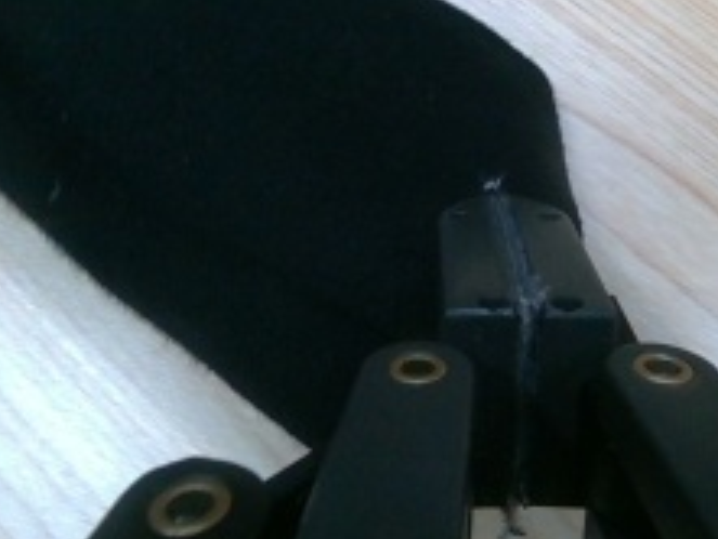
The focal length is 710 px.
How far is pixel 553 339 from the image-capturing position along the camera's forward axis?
0.075 m

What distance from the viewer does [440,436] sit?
6.3 centimetres

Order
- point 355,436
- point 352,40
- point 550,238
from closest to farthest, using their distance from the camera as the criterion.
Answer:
point 355,436
point 550,238
point 352,40

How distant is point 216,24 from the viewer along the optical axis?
115mm

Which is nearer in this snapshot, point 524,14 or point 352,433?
point 352,433

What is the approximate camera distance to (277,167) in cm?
10.4

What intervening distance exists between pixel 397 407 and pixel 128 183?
5.7 centimetres

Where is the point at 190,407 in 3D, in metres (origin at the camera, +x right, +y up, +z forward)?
(-0.026, -0.021, 0.115)

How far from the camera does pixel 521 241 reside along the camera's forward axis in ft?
0.289

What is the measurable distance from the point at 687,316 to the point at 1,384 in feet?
0.361

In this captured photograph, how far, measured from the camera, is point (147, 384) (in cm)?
11.6

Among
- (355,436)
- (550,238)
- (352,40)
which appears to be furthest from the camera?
(352,40)

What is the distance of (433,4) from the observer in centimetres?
11.3

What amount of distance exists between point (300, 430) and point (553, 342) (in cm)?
3.5

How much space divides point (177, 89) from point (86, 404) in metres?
0.051

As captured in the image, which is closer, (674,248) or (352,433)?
(352,433)

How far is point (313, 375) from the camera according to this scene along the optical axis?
9.4 cm

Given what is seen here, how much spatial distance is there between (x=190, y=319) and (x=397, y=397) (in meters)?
0.040

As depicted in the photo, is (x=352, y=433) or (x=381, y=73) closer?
(x=352, y=433)

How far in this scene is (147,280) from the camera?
9.9 centimetres

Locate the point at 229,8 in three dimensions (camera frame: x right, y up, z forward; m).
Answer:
(-0.021, 0.043, 0.116)

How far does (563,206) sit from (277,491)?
0.209 ft

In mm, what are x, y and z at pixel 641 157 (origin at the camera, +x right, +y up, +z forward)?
(50, 20, 119)
